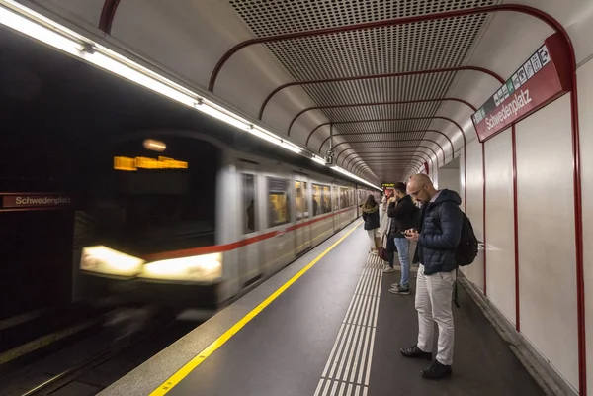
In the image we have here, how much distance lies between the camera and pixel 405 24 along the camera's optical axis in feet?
9.54

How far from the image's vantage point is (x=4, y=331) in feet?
12.6

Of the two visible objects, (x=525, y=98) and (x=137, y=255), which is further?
(x=137, y=255)

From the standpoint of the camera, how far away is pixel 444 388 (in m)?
2.35

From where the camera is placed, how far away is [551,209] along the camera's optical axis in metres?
2.36

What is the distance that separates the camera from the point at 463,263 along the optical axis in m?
2.49

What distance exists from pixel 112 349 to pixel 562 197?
469 cm

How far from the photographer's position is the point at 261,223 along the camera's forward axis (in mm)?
4812

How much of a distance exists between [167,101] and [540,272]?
4.40m

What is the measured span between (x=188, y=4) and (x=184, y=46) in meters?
0.59

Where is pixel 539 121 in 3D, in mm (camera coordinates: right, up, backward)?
(2105, 665, -2578)

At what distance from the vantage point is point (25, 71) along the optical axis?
451cm

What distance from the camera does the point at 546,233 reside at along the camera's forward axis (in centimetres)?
245

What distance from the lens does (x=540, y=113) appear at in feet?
8.39

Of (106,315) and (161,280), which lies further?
(106,315)

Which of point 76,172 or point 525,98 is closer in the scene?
point 525,98

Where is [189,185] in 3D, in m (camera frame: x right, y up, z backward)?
(-1.27, 0.15, -3.53)

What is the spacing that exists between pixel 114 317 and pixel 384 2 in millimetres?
5240

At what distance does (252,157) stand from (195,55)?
1.52 meters

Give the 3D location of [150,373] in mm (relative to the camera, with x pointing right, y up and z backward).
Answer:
(-1269, -1527, -2586)

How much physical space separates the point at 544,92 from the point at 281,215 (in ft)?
14.0

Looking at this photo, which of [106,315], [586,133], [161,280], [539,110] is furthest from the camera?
[106,315]

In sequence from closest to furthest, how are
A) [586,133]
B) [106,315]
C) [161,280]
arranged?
[586,133], [161,280], [106,315]
